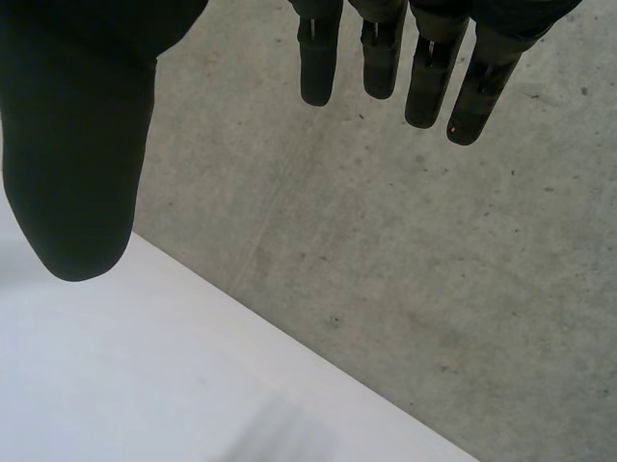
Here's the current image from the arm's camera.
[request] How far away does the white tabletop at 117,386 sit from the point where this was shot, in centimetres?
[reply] 43.0
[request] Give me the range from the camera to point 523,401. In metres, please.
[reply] 0.613
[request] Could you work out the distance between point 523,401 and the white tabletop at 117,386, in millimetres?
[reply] 607
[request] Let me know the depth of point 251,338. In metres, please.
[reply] 0.661
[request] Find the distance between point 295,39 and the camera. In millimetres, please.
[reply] 703
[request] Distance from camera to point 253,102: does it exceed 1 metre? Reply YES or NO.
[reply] NO
